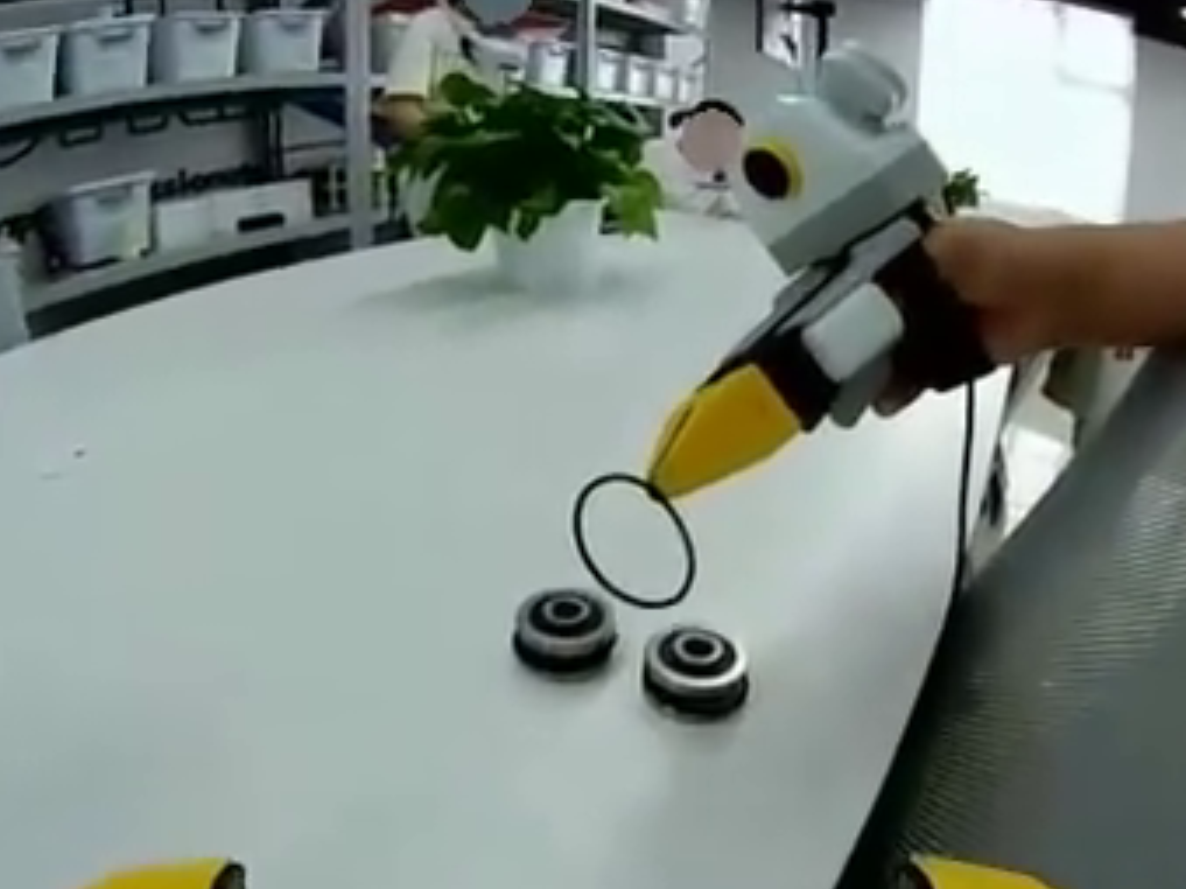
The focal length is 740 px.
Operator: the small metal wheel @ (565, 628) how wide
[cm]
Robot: Just about 4.2 centimetres.
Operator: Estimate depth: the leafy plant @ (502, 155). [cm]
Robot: I'd estimate 83.3 centimetres.
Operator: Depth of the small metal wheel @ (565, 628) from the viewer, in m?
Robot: It's 0.302 metres away.
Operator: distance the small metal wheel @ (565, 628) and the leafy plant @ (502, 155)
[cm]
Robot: Approximately 74.5 centimetres.
